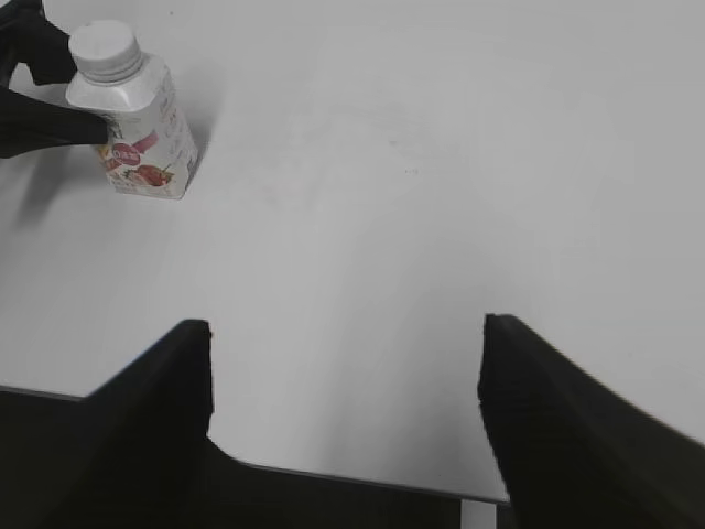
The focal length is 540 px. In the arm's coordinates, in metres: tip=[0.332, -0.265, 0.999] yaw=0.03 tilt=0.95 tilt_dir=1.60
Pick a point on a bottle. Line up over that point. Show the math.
Bottle: pixel (121, 83)
Where the gripper would land: (346, 481)
Offset right in the image ~ -0.138 m
Offset up in the image ~ 0.223 m
Image right, in the arm's axes = (cos(yaw), sin(yaw)) = (cos(0.03), sin(0.03)) = (1.000, 0.030)
Image up, in the arm's axes = (-sin(yaw), cos(yaw)) = (-0.030, 1.000)
Move = offset right * image right + offset up * image up = -0.138 * (1.000, 0.030) + 0.223 * (-0.030, 1.000) = (-0.145, 0.219) m
Target = tip + move = (0.332, -0.265) + (-0.145, 0.219) = (0.187, -0.046) m
Length of the move = sqrt((-0.145)**2 + 0.219**2) = 0.263 m
Lined up before moving (within 0.02 m)? 0.263 >= 0.02, so no
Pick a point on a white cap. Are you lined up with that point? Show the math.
White cap: pixel (104, 46)
Where the gripper would land: (346, 481)
Offset right in the image ~ -0.145 m
Offset up in the image ~ 0.235 m
Image right, in the arm's axes = (cos(yaw), sin(yaw)) = (cos(0.03), sin(0.03)) = (1.000, 0.030)
Image up, in the arm's axes = (-sin(yaw), cos(yaw)) = (-0.030, 1.000)
Move = offset right * image right + offset up * image up = -0.145 * (1.000, 0.030) + 0.235 * (-0.030, 1.000) = (-0.152, 0.231) m
Target = tip + move = (0.332, -0.265) + (-0.152, 0.231) = (0.180, -0.034) m
Length of the move = sqrt((-0.152)**2 + 0.231**2) = 0.277 m
Lined up (within 0.02 m)? 0.277 >= 0.02, so no
